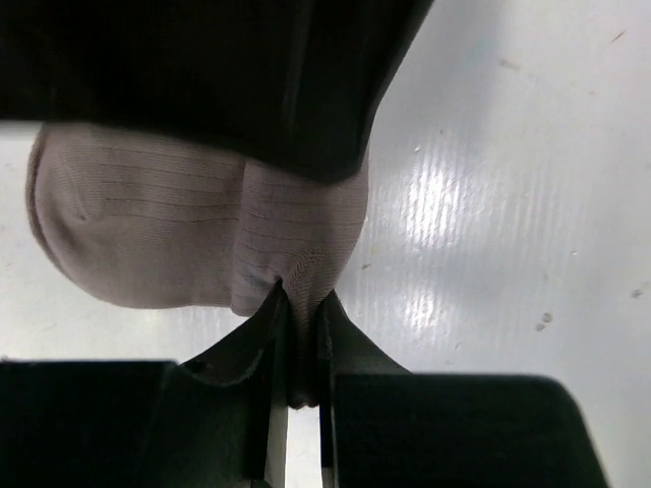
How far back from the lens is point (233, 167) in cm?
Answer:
about 15.1 cm
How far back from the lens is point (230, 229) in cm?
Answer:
about 15.8 cm
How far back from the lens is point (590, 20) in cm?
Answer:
about 14.2 cm
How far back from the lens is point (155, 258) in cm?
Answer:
about 16.2 cm
